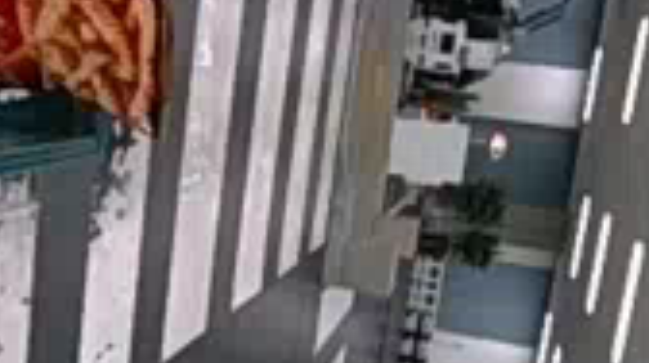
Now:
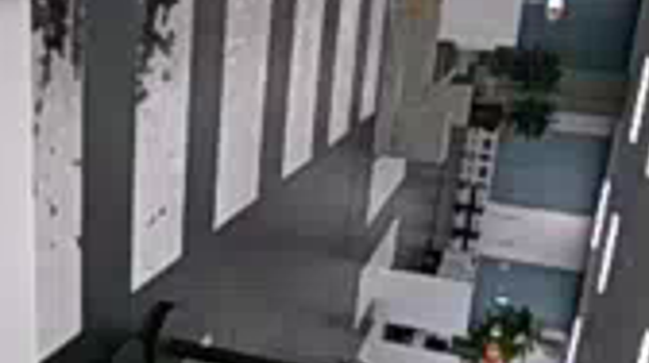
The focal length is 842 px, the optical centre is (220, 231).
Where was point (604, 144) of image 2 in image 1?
[546, 277]
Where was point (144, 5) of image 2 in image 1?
[102, 148]
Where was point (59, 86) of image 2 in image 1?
[13, 226]
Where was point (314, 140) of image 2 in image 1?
[264, 272]
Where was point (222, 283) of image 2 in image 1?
out of view
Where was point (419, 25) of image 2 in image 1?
[369, 161]
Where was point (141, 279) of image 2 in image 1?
out of view
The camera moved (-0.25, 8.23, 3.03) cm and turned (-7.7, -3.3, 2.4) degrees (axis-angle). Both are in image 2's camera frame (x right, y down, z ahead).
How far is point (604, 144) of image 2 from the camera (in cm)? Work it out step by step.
Same point in image 1: (546, 277)
Lens distortion: small
Without the rotation = (546, 277) rotated by (7.7, 3.3, -2.4) degrees = (603, 148)
Disparity in y = 148 - 144 = 4 px, too small to triangulate
Estimated depth ≈ 1421.2 cm
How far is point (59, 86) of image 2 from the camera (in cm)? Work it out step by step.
Same point in image 1: (13, 226)
Lens distortion: small
Without the rotation = (13, 226) rotated by (7.7, 3.3, -2.4) degrees = (60, 121)
Disparity in y = 121 - 86 = 35 px
Pixels from centre = 121 - 231 = -110 px
Depth = (focal length * move down - pixels from centre * move ahead) / disparity = (842 * 8.23 - (-110) * 3.03) / 35 = (6929.66 - (-333.3)) / 35 = 7262.96 / 35 = 207.5 cm
